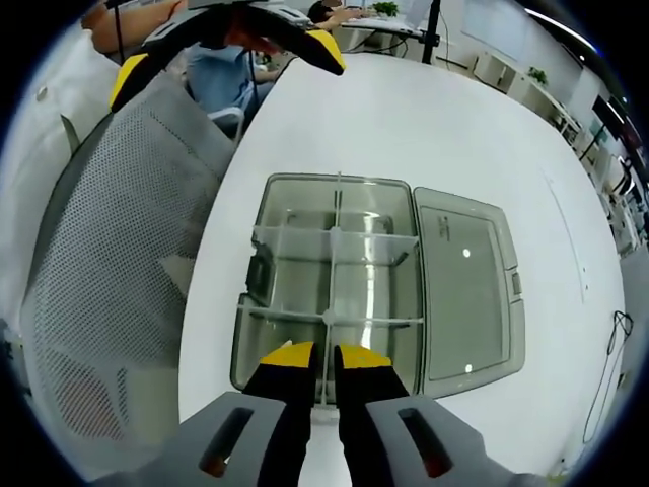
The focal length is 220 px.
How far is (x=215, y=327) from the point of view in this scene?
0.527 ft

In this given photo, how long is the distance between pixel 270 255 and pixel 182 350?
12.7cm

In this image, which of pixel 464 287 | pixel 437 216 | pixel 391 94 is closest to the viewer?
pixel 464 287

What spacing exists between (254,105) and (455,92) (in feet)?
2.429

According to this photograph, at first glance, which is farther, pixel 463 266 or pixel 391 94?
pixel 391 94

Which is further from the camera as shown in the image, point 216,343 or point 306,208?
point 306,208

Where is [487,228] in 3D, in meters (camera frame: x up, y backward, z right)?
(0.019, -0.165, 0.158)

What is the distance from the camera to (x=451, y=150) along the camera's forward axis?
245 millimetres

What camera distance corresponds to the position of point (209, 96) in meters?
0.522

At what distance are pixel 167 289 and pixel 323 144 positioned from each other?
243 millimetres

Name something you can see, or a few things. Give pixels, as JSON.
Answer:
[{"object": "upright clear divider", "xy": [338, 272]}]

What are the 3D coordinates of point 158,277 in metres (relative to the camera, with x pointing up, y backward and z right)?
(-0.029, -0.168, -0.168)

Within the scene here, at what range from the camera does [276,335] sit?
15.7 centimetres

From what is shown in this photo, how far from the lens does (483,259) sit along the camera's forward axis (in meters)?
0.155

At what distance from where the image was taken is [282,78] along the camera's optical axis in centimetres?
35.3

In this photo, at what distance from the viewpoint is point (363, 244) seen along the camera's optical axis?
0.152 metres

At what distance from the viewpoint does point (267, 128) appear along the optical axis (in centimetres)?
26.6

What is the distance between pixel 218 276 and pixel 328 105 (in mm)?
295
